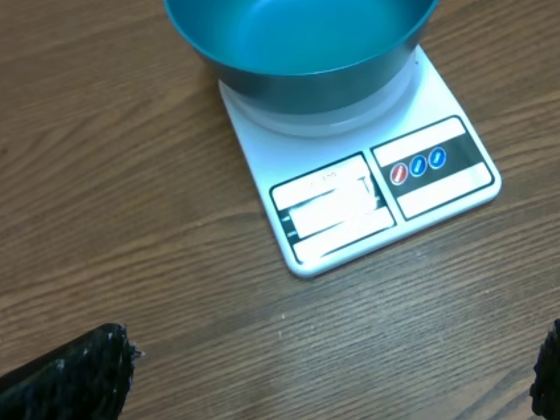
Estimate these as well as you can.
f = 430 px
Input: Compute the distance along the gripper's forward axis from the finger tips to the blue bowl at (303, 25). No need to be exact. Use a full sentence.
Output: The along-axis distance from the fingertips to the blue bowl at (303, 25) works out to 10 in.
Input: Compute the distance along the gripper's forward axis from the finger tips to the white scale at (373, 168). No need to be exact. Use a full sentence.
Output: The along-axis distance from the fingertips to the white scale at (373, 168) works out to 8 in.
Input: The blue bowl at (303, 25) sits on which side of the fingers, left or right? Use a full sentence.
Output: The side of the gripper that the blue bowl at (303, 25) is on is the left.
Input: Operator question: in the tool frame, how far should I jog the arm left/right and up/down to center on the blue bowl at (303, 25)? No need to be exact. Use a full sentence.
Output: The alignment correction needed for the blue bowl at (303, 25) in the end effector's frame is 1 in to the left and 2 in up.
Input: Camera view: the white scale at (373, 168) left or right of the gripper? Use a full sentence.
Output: Compared with the jaws, the white scale at (373, 168) is off to the right.
